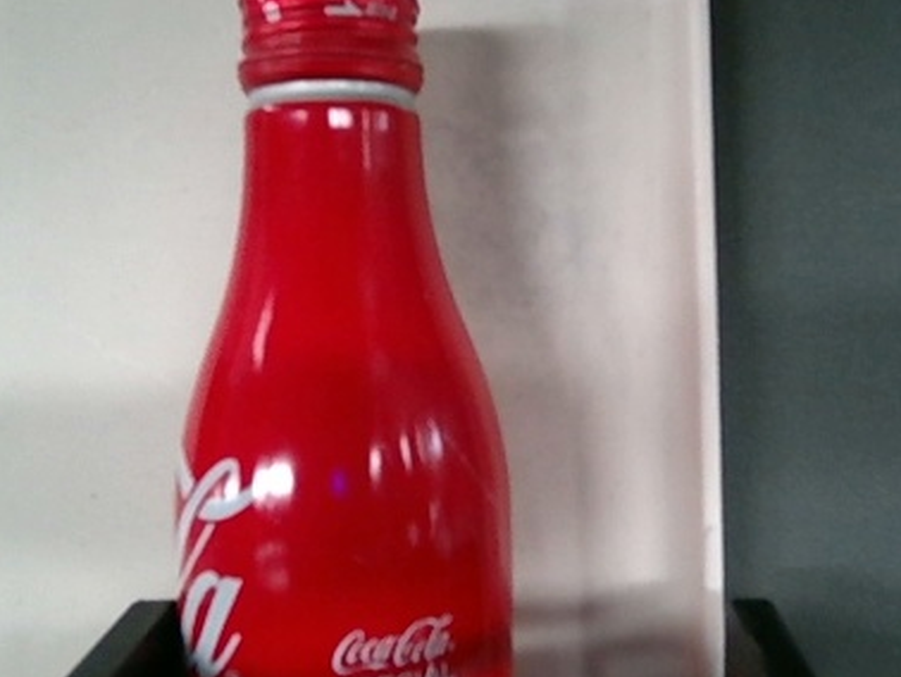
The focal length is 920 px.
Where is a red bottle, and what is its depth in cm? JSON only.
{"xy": [344, 518], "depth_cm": 12.6}
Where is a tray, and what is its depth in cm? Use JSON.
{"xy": [17, 87], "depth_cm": 18.2}
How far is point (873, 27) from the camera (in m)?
0.163
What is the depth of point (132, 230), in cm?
18.0
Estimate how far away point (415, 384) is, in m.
0.133
